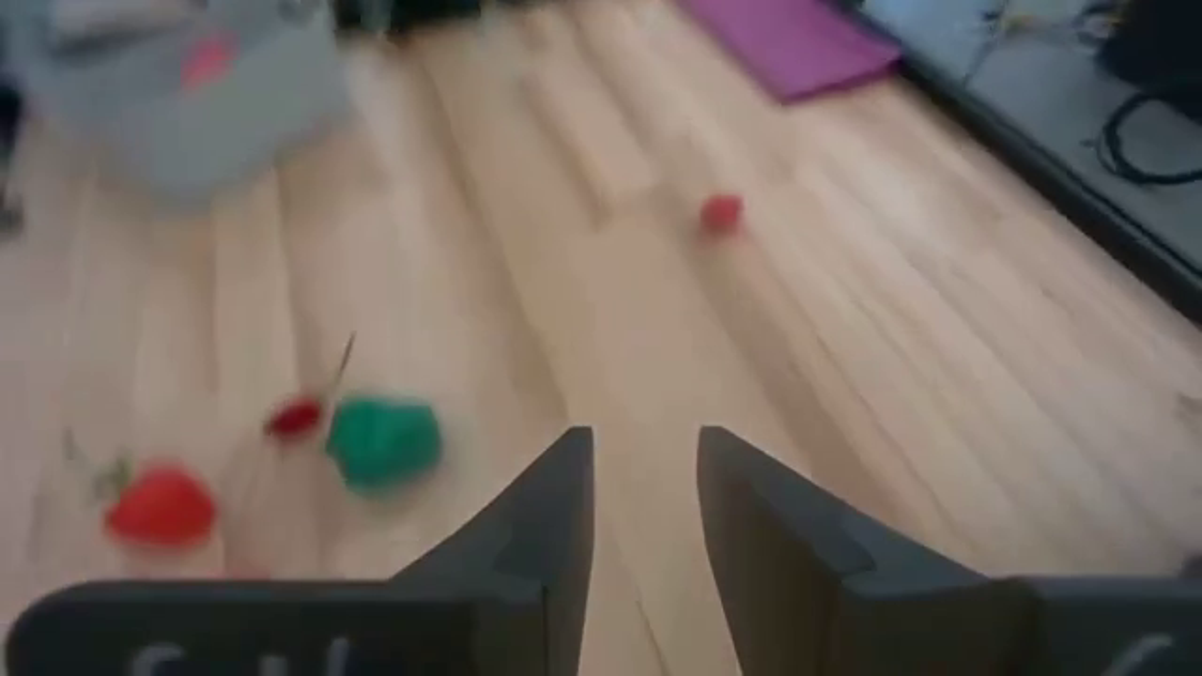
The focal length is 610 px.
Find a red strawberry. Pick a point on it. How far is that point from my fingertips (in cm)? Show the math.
Where the fingertips would meet: pixel (656, 446), depth: about 10.9 cm
Red strawberry: pixel (160, 515), depth: about 28.6 cm
Forward = object depth - fingertip depth = 28.6 - 10.9 = 17.7 cm
Right of the fingertips: about -21.8 cm
Down from the fingertips: about 6.4 cm
Distance = sqrt(forward^2 + right^2 + down^2) = sqrt(17.7^2 + (-21.8)^2 + 6.4^2) = 28.8 cm
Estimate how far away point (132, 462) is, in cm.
33.0
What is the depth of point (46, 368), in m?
0.366
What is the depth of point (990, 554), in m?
0.300
